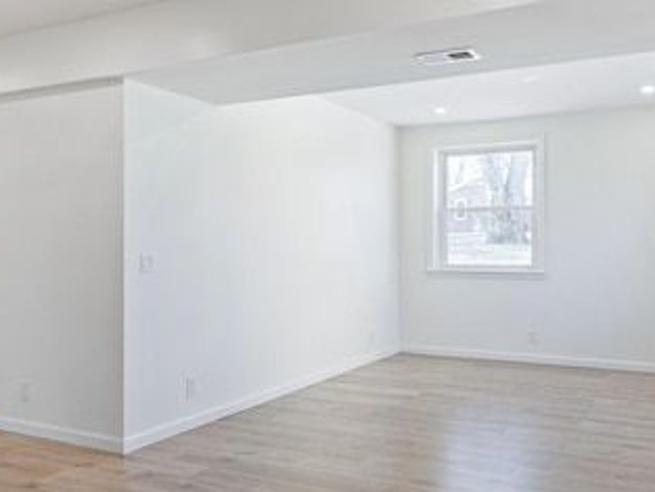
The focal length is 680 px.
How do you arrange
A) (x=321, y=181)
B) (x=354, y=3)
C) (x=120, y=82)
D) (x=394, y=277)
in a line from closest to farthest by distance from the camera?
(x=354, y=3) < (x=120, y=82) < (x=321, y=181) < (x=394, y=277)

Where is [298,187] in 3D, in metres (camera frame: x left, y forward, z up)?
(0.25, 5.87, 0.51)

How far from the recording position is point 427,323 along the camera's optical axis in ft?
25.0

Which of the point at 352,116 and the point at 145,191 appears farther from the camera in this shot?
the point at 352,116

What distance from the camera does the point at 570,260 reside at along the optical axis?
683 centimetres

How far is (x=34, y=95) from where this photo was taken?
451 centimetres

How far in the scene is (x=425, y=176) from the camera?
7647mm

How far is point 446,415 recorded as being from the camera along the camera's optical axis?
4895mm

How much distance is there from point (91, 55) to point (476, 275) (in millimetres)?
4651

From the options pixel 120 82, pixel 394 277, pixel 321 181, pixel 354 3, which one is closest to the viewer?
pixel 354 3

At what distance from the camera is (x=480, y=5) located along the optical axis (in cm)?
298

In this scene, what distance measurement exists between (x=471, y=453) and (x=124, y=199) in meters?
2.58

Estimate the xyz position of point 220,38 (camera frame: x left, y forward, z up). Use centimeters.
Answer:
(57, 366, 112)

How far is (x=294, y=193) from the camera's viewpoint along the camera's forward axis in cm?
581

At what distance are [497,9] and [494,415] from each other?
9.86ft

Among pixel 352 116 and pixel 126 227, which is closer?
pixel 126 227

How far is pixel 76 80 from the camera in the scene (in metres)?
4.23

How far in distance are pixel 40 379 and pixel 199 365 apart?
103cm

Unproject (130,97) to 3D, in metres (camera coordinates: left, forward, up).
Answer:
(1.20, 4.16, 0.91)

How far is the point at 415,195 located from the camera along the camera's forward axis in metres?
7.71

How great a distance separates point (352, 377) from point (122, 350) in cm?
268

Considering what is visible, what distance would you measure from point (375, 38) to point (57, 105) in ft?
7.39

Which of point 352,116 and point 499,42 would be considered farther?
point 352,116
